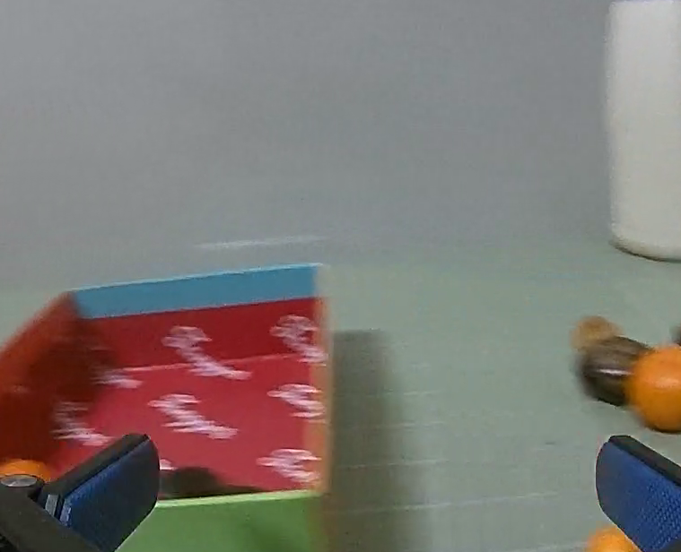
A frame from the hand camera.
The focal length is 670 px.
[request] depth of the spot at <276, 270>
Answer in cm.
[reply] about 40cm
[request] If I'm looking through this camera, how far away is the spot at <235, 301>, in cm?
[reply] about 41cm
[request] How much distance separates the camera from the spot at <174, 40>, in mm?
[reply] about 619mm
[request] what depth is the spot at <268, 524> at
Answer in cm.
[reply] about 18cm
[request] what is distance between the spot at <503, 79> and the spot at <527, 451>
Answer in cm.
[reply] about 41cm
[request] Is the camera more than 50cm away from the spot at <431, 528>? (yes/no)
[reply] no
